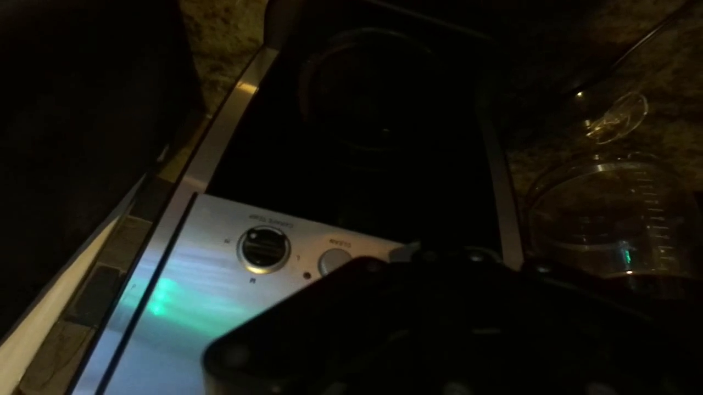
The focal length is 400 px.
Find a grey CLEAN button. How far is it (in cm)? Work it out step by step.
Pixel: (330, 259)
Endpoints: (318, 267), (346, 251)
Size in the image = √((346 − 318)² + (267 − 251)²) = 32 px
Real size ≈ 1.3 cm
Depth = focal length × real size ÷ size in the image = 400 × 1.3 ÷ 32 = 16.2 cm
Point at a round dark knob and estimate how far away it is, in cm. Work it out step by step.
Pixel: (264, 246)
Endpoints: (239, 250), (289, 250)
Size in the image = 289 − 239 = 50 px
Real size ≈ 1.9 cm
Depth = focal length × real size ÷ size in the image = 400 × 1.9 ÷ 50 = 15.2 cm
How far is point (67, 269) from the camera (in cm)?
31.9
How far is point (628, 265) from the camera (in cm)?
38.7
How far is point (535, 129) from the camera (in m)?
0.409
